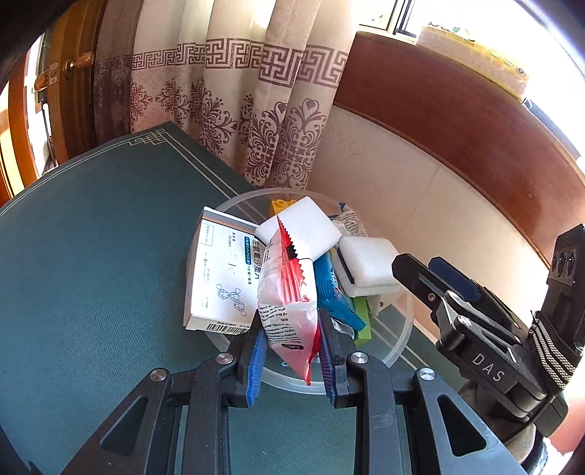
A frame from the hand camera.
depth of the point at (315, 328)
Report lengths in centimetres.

9.5

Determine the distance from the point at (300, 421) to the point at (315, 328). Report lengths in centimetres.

11.3

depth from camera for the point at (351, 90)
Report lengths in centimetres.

20.8

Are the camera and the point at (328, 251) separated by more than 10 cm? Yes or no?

yes

